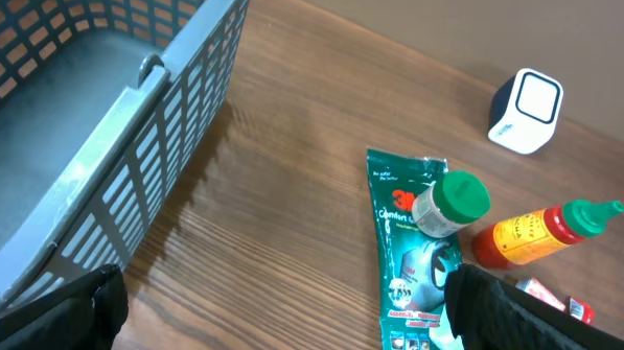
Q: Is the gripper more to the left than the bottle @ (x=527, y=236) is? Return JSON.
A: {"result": true}
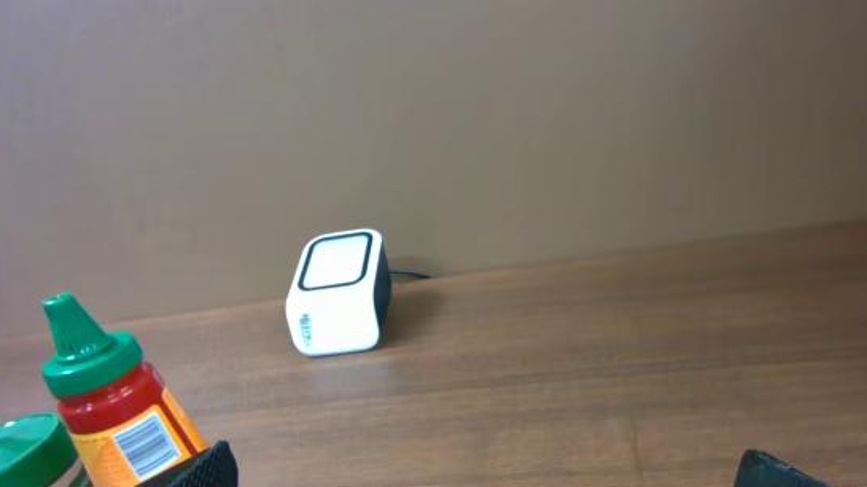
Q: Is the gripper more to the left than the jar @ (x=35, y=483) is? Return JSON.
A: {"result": false}
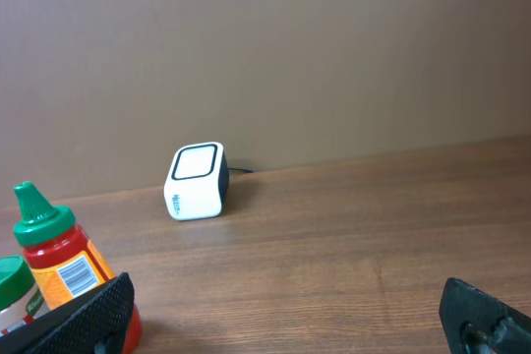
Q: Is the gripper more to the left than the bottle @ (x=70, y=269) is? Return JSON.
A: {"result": false}
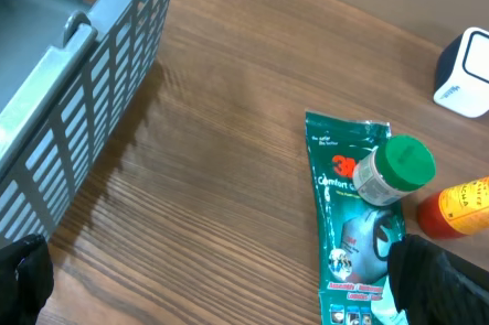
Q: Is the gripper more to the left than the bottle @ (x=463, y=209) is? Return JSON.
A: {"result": true}
